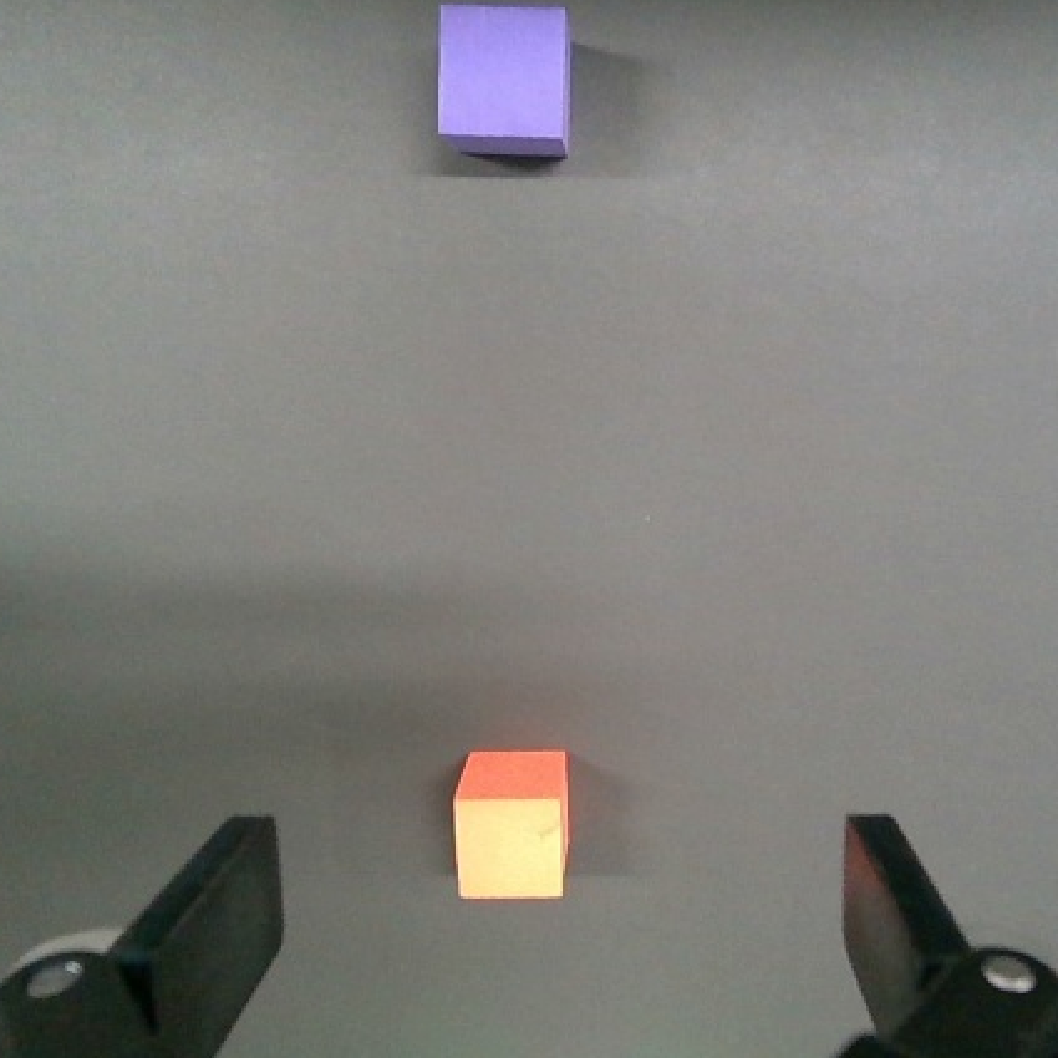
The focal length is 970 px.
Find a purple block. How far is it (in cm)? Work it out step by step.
Location: (504, 56)
Opposite edges: (439, 80), (568, 80)
Apparent span = 568 - 439 = 129 px
Real span ~ 6.3 cm
Distance from the camera = focal length * real span / apparent span = 970 * 6.3 / 129 = 47.4 cm
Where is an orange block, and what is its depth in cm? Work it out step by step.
Location: (509, 805)
Opposite edges: (510, 753), (510, 897)
Apparent span = 897 - 753 = 144 px
Real span ~ 8.2 cm
Distance from the camera = focal length * real span / apparent span = 970 * 8.2 / 144 = 55.2 cm
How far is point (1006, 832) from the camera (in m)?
0.604
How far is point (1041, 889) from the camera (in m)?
0.611
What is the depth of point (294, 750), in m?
0.601
